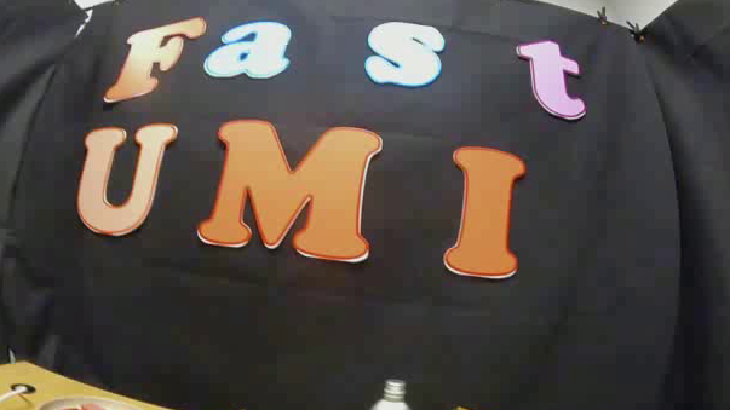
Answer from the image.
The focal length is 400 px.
Between the point at [464, 364] and the point at [349, 15], the more distant from the lens is the point at [349, 15].
Taking depth into account, the point at [464, 364] and the point at [381, 273] are 27.8 cm apart.
The estimated depth of the point at [609, 169] from the camera is 82.6 cm.
Seen from the camera, the point at [206, 142] lies at a depth of 89.3 cm.
